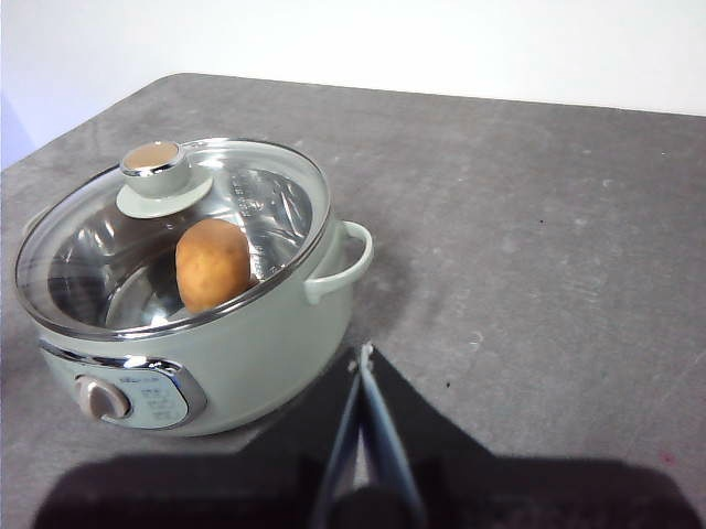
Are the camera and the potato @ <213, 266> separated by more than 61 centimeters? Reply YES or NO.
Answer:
NO.
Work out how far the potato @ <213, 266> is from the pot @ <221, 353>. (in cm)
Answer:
9.4 centimeters.
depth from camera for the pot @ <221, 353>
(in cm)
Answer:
32.5 centimeters.
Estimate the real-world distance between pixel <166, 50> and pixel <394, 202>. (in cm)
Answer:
70.6 centimeters.
